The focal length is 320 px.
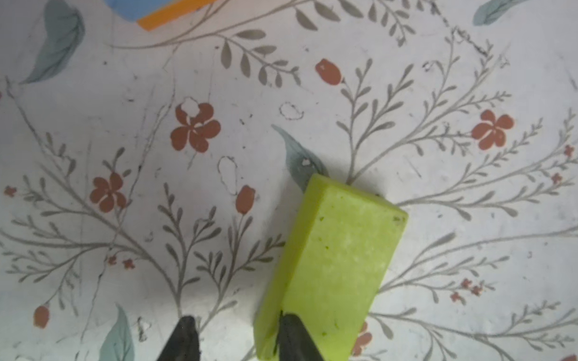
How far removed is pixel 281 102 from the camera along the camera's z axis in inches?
4.18

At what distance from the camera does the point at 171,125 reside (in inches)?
3.95

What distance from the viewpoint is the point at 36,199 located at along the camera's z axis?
0.097m

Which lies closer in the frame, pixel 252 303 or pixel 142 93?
pixel 142 93

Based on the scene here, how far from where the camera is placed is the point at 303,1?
100mm

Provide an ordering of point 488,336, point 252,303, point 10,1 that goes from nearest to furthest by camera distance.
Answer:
point 10,1
point 252,303
point 488,336

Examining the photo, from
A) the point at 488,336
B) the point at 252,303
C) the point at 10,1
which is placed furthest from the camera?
the point at 488,336

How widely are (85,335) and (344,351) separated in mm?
92

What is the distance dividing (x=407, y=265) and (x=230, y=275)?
6.6cm

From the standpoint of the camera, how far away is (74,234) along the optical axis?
0.334 ft

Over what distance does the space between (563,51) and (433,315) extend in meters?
0.100

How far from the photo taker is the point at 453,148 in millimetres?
123

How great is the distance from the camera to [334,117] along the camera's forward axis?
11.1cm

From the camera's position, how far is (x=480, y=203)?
13.0cm

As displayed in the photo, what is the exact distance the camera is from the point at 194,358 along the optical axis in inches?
3.55

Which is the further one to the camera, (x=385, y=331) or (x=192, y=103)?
(x=385, y=331)

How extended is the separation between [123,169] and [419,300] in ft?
0.390

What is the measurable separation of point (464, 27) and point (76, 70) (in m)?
0.129

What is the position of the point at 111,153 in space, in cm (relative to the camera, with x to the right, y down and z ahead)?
(-5.9, -0.9, 9.8)

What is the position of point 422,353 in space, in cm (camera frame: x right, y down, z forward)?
(5.1, 6.3, 14.1)

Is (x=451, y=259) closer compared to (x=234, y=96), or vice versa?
(x=234, y=96)

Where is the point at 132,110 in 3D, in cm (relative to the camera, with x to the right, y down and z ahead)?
(-5.2, -2.1, 9.7)

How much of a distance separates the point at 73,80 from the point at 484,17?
5.40 inches
